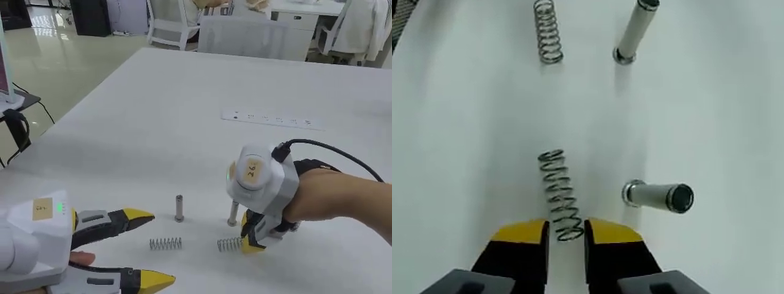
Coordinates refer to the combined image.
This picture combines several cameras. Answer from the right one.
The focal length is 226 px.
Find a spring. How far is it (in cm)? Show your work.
Pixel: (560, 197)
Edge pixels: (546, 199), (574, 192)
Span in the image = sqrt((574 - 546)^2 + (199 - 192)^2) = 29 px
Actual span: about 1.6 cm
Depth = focal length * actual span / span in the image = 226 * 1.6 / 29 = 12.5 cm
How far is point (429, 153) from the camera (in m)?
0.132
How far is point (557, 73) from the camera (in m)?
0.146
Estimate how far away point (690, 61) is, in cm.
15.1
